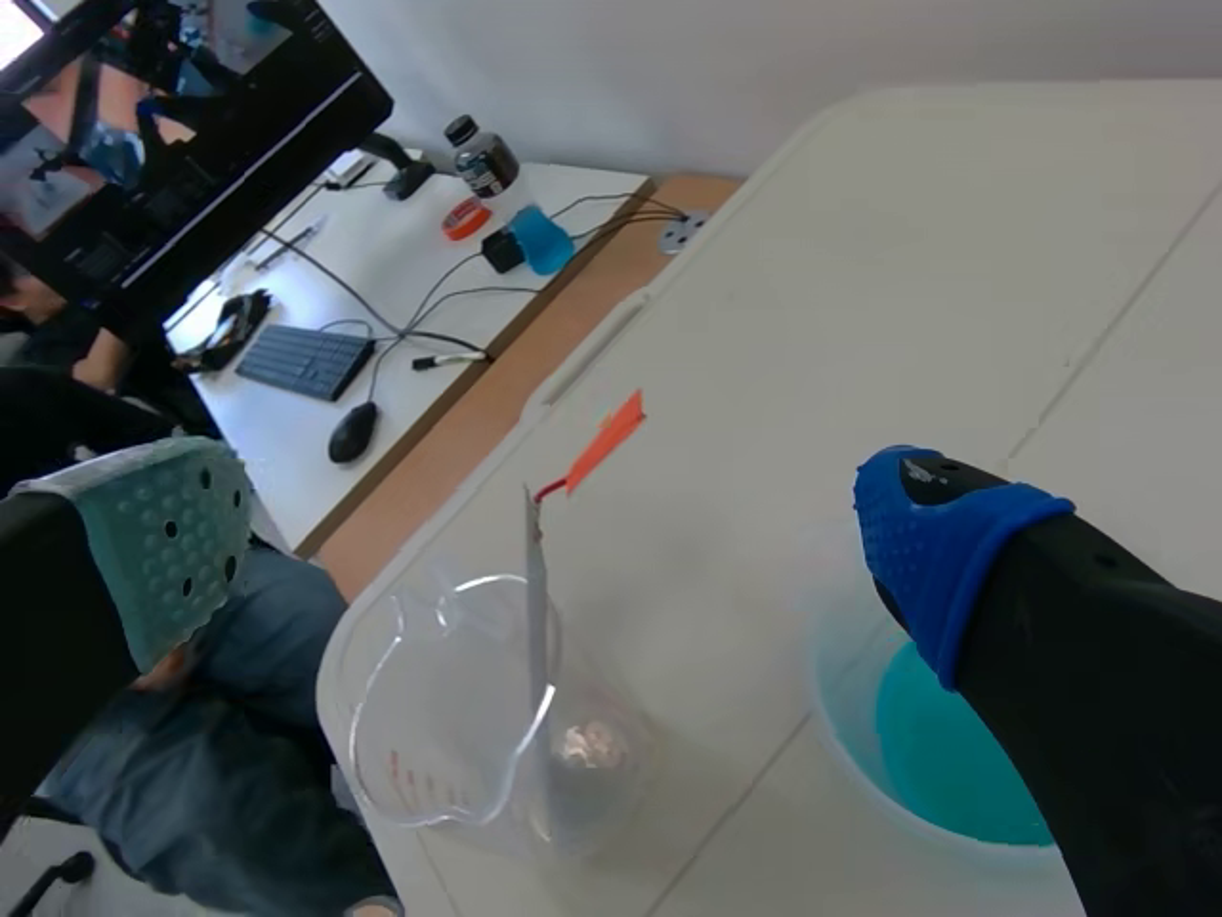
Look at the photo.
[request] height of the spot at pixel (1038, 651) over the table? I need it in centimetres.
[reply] Its height is 19.8 centimetres.
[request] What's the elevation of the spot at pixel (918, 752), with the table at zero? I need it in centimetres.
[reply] It's 2.7 centimetres up.
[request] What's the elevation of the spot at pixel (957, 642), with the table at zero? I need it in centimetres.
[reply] It's 19.0 centimetres up.
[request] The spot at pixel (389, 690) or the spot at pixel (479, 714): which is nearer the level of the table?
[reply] The spot at pixel (479, 714) is lower.
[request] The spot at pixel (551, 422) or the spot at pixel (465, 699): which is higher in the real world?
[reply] It's the spot at pixel (465, 699).
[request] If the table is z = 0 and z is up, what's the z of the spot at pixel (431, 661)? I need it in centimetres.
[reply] It's 7.2 centimetres up.
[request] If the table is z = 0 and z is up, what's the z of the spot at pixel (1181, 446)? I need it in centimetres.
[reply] Its height is 0.0 centimetres.
